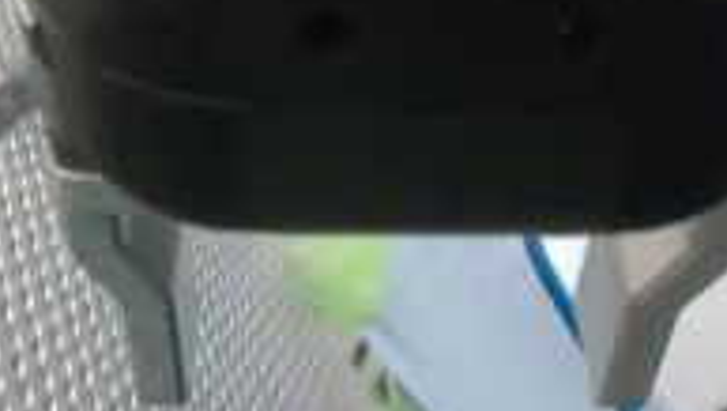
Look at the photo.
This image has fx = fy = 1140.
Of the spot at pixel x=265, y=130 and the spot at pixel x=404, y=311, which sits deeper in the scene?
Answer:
The spot at pixel x=404, y=311 sits farther back.
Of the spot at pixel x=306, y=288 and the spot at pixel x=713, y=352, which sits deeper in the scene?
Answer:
The spot at pixel x=713, y=352 sits farther back.
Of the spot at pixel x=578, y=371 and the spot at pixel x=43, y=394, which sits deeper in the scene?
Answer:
The spot at pixel x=578, y=371 sits farther back.
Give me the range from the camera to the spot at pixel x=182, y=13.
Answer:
Estimated at 7.7 cm.
